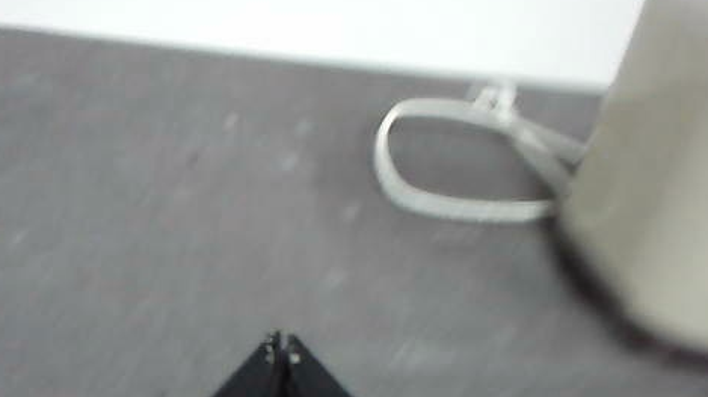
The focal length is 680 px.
**Question:** In order to align with the toaster at pixel (678, 174), should the arm translate left or right?
**Answer:** Right.

**Question:** Could you estimate how far the toaster at pixel (678, 174) is from the camera?
**Answer:** Around 14.1 inches.

